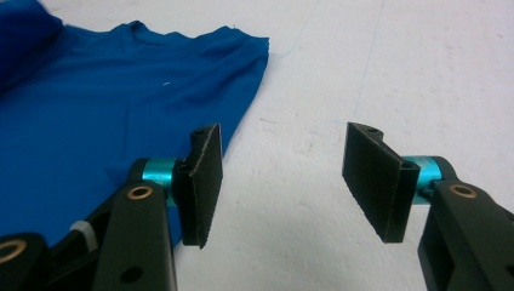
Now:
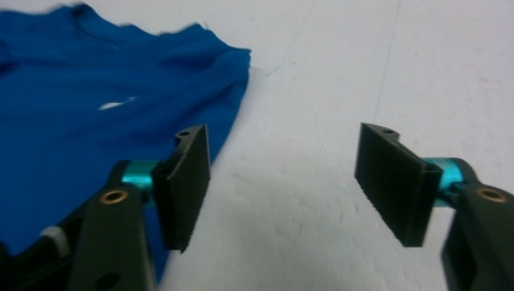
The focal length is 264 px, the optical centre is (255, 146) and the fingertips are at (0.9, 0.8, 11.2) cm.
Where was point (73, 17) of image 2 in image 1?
[131, 32]
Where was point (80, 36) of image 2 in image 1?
[137, 44]
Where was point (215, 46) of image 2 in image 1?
[240, 38]
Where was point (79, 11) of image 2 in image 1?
[135, 27]
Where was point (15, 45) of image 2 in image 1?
[90, 53]
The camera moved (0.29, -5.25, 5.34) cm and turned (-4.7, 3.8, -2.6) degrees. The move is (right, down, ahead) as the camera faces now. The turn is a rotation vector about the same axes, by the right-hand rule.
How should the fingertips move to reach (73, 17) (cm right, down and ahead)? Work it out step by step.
In image 1: (131, 32)
Lens distortion: small
With the camera's turn undone = (131, 32) rotated by (4.7, -3.8, 2.6) degrees = (109, -6)
Disparity in x = 109 - 73 = 36 px
Pixels from centre = 109 - 255 = -146 px
Depth = (focal length * move right - pixels from centre * move ahead) / disparity = (264 * 0.29 - (-146) * 5.34) / 36 = (76.56 - (-779.64)) / 36 = 856.2 / 36 = 23.8 cm
Right of the camera ~ -16.7 cm
Down from the camera ~ -11.7 cm
Offset = (right, down, depth) - fingertips = (-16.7, -11.7, 23.8) - (0.9, 0.8, 11.2) = (-17.6, -12.5, 12.6) cm
Between the fingers? no
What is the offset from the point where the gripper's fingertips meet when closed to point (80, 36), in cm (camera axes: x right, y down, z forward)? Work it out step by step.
In image 1: (137, 44)
Lens distortion: small
With the camera's turn undone = (137, 44) rotated by (4.7, -3.8, 2.6) degrees = (116, 8)
Disparity in x = 116 - 80 = 36 px
Pixels from centre = 116 - 255 = -139 px
Depth = (focal length * move right - pixels from centre * move ahead) / disparity = (264 * 0.29 - (-139) * 5.34) / 36 = (76.56 - (-742.26)) / 36 = 818.82 / 36 = 22.7 cm
Right of the camera ~ -15.2 cm
Down from the camera ~ -9.6 cm
Offset = (right, down, depth) - fingertips = (-15.2, -9.6, 22.7) - (0.9, 0.8, 11.2) = (-16.1, -10.4, 11.5) cm
Between the fingers? no
